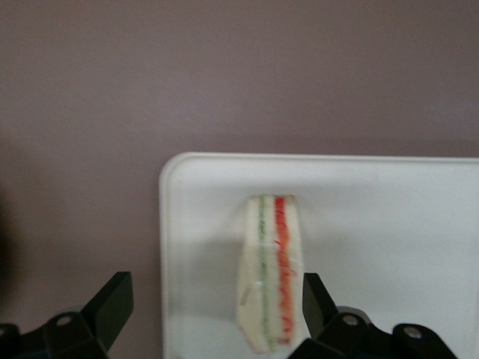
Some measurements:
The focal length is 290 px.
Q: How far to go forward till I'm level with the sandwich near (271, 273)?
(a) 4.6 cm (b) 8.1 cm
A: (b) 8.1 cm
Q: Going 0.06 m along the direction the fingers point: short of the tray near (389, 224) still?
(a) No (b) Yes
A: (b) Yes
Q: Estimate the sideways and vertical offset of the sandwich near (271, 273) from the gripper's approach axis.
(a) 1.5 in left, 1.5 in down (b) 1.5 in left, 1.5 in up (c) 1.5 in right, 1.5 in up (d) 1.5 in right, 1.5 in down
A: (d) 1.5 in right, 1.5 in down
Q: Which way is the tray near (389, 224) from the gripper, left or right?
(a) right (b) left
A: (a) right
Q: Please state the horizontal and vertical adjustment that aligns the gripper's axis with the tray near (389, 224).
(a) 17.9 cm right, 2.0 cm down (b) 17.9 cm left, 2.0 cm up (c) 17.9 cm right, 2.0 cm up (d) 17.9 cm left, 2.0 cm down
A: (a) 17.9 cm right, 2.0 cm down
